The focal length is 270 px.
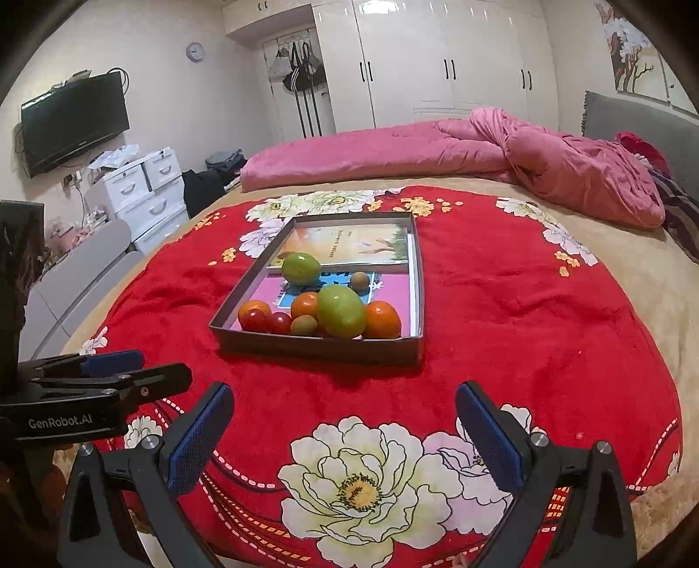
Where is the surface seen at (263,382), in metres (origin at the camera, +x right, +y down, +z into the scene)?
(-0.081, 0.074, 0.245)

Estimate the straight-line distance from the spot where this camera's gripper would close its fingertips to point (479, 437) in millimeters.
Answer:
69

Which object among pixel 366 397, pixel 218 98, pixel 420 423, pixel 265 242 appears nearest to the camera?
pixel 420 423

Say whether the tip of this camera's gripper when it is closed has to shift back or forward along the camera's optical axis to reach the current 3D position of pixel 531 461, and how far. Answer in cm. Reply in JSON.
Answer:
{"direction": "back", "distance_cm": 7.5}

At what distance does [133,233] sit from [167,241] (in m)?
0.789

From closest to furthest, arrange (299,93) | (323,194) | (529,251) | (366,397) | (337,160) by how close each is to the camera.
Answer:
(366,397)
(529,251)
(323,194)
(337,160)
(299,93)

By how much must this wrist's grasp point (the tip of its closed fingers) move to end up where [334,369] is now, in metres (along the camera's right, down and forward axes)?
(-0.013, 0.024, 0.119)

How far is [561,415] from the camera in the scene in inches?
6.19

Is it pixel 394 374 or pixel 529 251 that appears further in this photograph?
pixel 529 251

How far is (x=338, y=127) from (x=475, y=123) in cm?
195.4

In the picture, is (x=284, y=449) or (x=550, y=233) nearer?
(x=284, y=449)

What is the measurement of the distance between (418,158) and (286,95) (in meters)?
3.023

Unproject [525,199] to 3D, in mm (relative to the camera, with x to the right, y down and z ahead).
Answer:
(452, -267, 528)

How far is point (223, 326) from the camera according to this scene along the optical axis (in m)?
0.292

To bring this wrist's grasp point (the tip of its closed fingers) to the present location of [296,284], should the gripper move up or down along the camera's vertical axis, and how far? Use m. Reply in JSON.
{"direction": "up", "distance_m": 0.064}

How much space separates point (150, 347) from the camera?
29.3 centimetres

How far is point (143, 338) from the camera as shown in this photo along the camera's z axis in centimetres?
30.3

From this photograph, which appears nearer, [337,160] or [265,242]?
[265,242]

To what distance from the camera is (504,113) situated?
2.043 feet

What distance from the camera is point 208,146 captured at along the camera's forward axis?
1.903m

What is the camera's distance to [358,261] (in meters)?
0.361

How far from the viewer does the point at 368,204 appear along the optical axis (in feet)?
1.768

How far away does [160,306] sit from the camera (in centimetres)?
38.1

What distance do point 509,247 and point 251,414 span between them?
40.3 centimetres

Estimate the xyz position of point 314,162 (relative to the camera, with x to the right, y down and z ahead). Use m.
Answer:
(-0.106, -0.464, 0.779)

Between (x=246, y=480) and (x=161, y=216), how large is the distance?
5.237 ft

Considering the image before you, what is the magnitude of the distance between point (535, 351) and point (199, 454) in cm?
27.6
